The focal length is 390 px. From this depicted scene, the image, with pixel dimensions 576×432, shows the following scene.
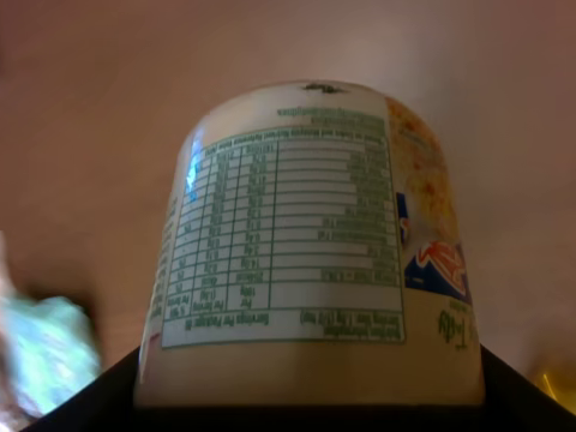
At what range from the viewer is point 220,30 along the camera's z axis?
283 millimetres

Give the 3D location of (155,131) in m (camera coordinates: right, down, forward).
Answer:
(-0.101, -0.065, 0.307)

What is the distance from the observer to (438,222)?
0.077 metres

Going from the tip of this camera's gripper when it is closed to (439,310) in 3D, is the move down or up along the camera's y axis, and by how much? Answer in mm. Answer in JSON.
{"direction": "up", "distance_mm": 17}

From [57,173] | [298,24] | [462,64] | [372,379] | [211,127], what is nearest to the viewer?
[372,379]

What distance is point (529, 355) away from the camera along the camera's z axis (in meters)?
0.269

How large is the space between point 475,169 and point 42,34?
342mm

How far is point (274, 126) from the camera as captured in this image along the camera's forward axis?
0.079 m

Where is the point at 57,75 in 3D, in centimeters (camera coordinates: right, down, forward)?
(-18.0, -11.0, 31.8)

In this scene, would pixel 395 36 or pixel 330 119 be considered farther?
pixel 395 36

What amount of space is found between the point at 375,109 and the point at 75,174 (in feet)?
1.023

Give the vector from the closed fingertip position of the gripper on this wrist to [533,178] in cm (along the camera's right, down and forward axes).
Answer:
(15.9, -6.0, 15.5)

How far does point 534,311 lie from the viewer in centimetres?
26.3

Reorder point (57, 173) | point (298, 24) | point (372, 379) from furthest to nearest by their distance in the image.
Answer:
point (57, 173), point (298, 24), point (372, 379)

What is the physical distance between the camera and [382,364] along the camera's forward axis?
0.061 m

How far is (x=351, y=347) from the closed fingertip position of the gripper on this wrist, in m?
0.036

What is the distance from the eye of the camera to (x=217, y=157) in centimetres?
8.2

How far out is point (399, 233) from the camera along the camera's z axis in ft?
0.233

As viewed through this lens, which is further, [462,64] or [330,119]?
[462,64]

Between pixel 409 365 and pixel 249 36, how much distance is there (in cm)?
26.9

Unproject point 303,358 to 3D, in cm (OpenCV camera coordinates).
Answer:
(0.2, 2.2, 6.1)

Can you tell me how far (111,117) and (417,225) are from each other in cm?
30.0

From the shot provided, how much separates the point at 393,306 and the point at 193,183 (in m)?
0.048

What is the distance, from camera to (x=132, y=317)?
33.9cm

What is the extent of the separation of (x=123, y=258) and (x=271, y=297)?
297mm

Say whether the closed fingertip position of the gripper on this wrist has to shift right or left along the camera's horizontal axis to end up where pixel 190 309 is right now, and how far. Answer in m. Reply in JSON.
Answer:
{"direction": "left", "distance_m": 0.025}
